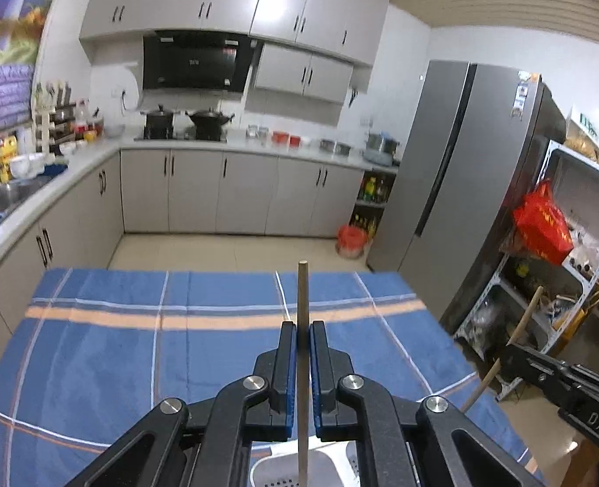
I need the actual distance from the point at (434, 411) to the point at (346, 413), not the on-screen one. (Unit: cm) 2.6 centimeters.
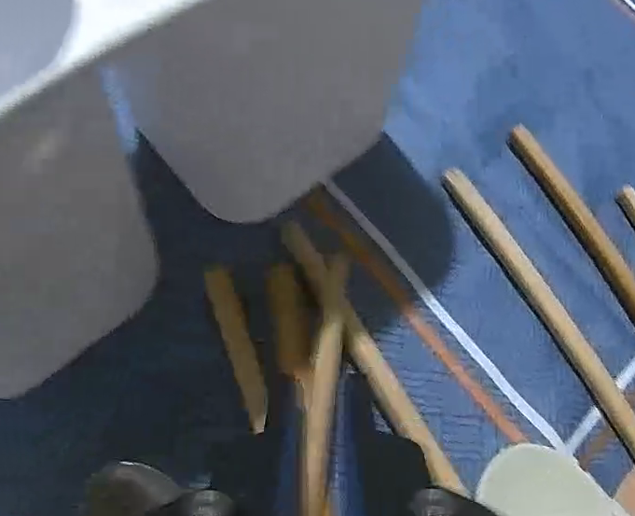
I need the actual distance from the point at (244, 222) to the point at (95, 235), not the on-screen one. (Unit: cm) 5.7 centimeters.
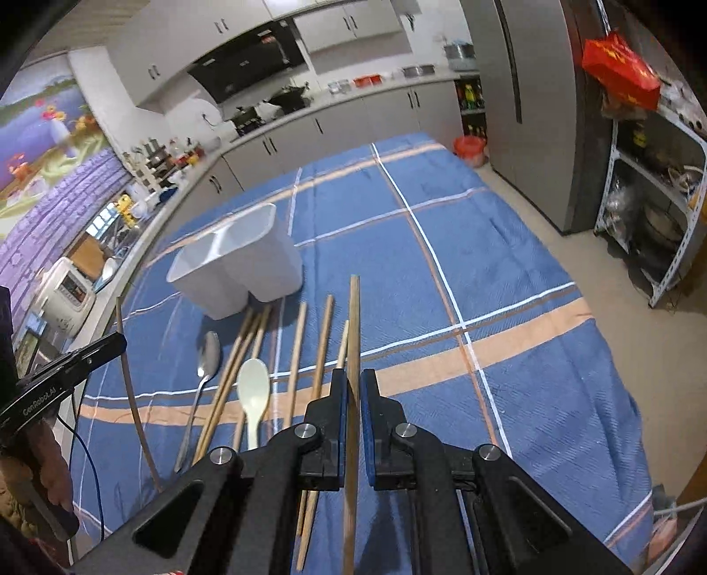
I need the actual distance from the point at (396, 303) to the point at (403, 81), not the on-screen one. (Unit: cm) 228.0 centimeters.
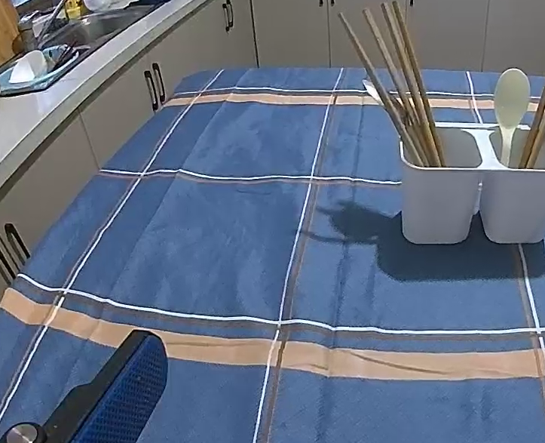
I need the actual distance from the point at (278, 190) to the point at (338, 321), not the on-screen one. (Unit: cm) 19.0 centimeters.
